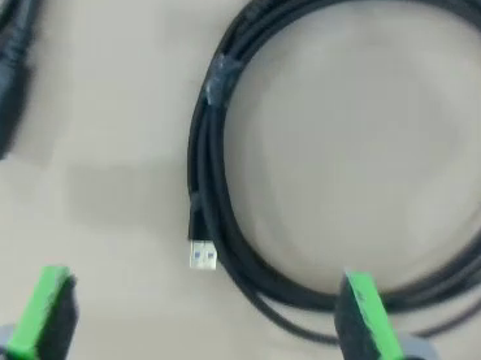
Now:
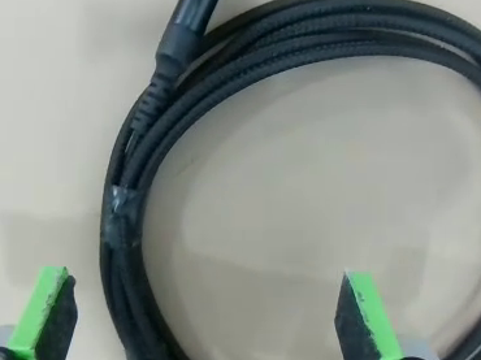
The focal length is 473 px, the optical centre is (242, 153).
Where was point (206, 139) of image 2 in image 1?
[294, 40]
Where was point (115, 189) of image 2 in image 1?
[222, 56]
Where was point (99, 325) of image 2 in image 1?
[168, 179]
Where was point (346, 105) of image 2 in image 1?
[398, 40]
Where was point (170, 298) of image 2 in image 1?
[235, 163]
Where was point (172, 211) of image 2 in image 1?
[256, 90]
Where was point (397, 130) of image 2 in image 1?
[431, 67]
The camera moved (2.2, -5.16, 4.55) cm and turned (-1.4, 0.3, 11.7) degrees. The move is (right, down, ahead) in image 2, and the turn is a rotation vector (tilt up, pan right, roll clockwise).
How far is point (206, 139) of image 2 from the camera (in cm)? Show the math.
Match in image 1: (294, 40)
Lens distortion: small
With the camera's turn undone = (294, 40) rotated by (1.4, -0.3, -11.7) degrees = (267, 20)
Parallax in y = 20 - 139 = -119 px
Pixels from centre = 20 - 153 = -133 px
Depth = (focal length * move down - pixels from centre * move ahead) / parallax = (473 * (-5.16) - (-133) * 4.55) / (-119) = (-2440.68 - (-605.15)) / (-119) = -1835.53 / (-119) = 15.4 cm
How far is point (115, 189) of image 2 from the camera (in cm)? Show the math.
Match in image 1: (222, 56)
Lens distortion: small
With the camera's turn undone = (222, 56) rotated by (1.4, -0.3, -11.7) degrees = (199, 50)
Parallax in y = 50 - 189 = -139 px
Pixels from centre = 50 - 153 = -103 px
Depth = (focal length * move down - pixels from centre * move ahead) / parallax = (473 * (-5.16) - (-103) * 4.55) / (-139) = (-2440.68 - (-468.65)) / (-139) = -1972.03 / (-139) = 14.2 cm
